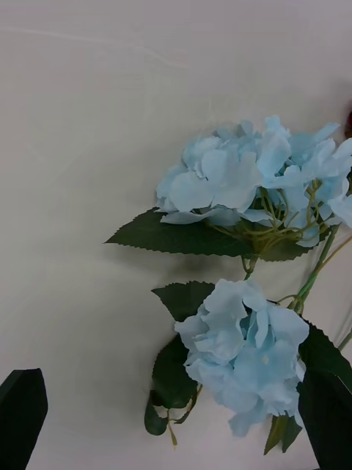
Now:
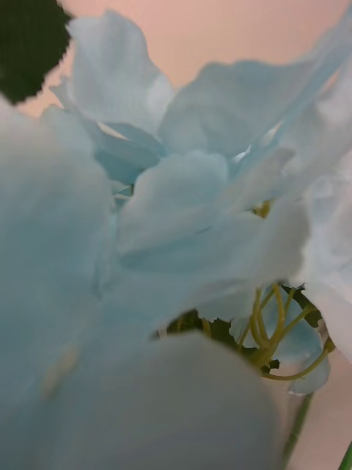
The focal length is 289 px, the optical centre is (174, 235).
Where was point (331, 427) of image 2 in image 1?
[325, 286]
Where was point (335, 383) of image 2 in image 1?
[332, 253]
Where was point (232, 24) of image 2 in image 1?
out of view
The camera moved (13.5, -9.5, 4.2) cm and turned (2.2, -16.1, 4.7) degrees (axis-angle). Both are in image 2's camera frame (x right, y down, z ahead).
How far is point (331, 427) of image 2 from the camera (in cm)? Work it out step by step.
Match in image 1: (325, 286)
Lens distortion: too large to triangulate
Depth ~ 21.4 cm
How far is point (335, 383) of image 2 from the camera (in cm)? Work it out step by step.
Match in image 1: (332, 253)
Lens distortion: small
Without the rotation = (332, 253) rotated by (-2.2, 16.1, -4.7) degrees = (463, 250)
Disparity in y = 250 - 383 = -133 px
Pixels from centre = 250 - 235 = 15 px
Depth = (focal length * move down - pixels from centre * move ahead) / disparity = (289 * (-9.5) - 15 * 4.2) / (-133) = (-2745.5 - 63) / (-133) = -2808.5 / (-133) = 21.1 cm
